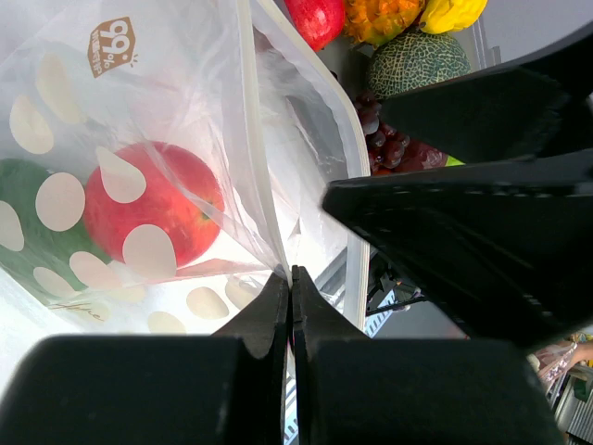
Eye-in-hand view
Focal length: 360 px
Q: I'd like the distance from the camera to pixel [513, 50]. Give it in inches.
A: 21.0 inches
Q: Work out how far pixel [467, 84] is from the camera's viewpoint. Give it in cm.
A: 17.0 centimeters
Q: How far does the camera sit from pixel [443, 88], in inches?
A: 6.9 inches
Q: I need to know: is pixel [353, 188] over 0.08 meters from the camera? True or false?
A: True
